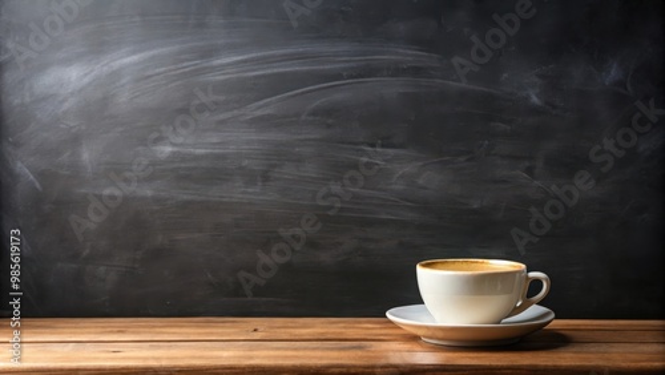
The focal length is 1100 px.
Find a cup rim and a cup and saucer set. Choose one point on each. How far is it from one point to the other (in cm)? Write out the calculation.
Cup rim: at (474, 261), depth ≈ 107.7 cm
Cup and saucer set: at (474, 303), depth ≈ 99.3 cm
Offset in the image plane ≈ 3.4 cm
Depth offset = 107.7 − 99.3 = 8.4 cm
Straight-line distance = √(offset in the image plane² + depth offset²) = √(3.4² + 8.4²) = 9.1 cm
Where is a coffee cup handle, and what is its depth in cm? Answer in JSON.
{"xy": [533, 298], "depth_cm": 103.4}
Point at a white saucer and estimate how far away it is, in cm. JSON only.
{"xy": [470, 331], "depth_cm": 97.6}
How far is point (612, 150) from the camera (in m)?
1.167
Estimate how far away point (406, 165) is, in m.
1.164
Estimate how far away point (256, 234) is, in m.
1.163
